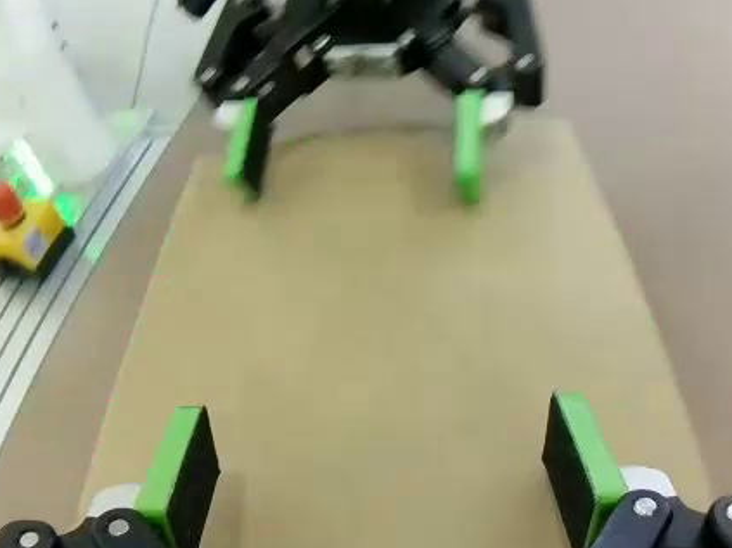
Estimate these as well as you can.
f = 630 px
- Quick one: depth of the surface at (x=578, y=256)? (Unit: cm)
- 20.8 centimetres from the camera.
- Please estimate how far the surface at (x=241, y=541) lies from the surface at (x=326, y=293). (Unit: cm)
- They're about 9.0 centimetres apart.
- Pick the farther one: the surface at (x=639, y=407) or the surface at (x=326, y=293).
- The farther one is the surface at (x=326, y=293).
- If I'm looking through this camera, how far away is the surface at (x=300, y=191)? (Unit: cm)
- It's roughly 26.1 centimetres from the lens.
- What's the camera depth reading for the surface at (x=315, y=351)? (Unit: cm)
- Approximately 19.3 centimetres.
